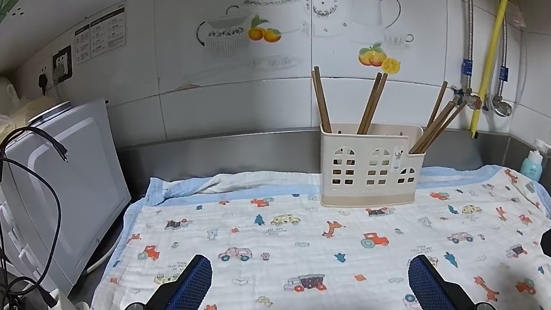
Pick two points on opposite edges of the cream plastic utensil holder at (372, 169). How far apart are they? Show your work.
Real size ≈ 15.6 cm
Edges: (371, 207), (373, 124)
Size in the image = √((373 - 371)² + (207 - 124)²) = 83 px
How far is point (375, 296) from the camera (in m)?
0.285
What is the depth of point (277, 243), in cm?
37.2
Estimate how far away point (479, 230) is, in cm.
37.9
